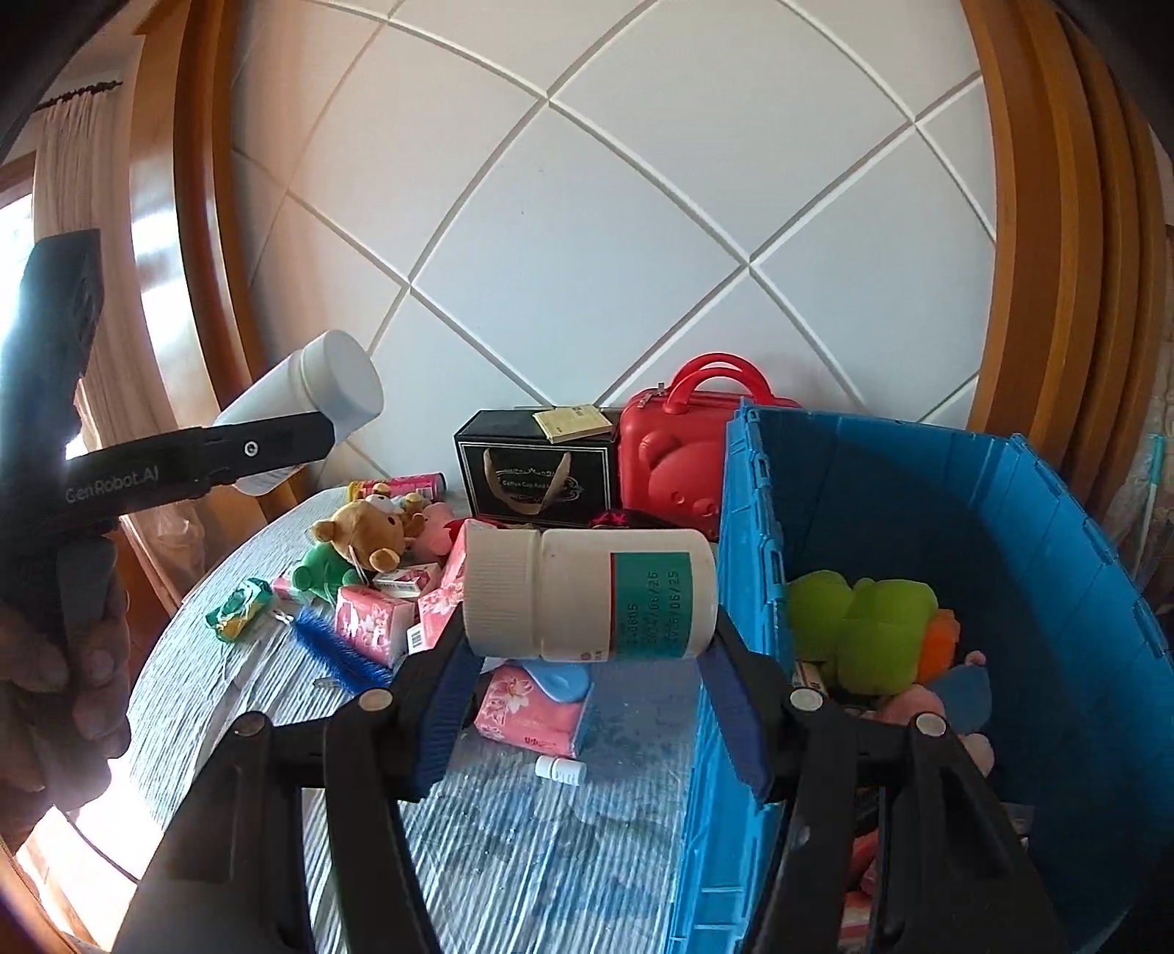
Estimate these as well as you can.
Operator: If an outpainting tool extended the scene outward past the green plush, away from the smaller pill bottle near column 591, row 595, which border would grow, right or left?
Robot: right
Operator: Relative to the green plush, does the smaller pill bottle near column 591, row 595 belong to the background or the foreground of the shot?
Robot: the foreground
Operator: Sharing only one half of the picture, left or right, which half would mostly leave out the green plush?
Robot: left
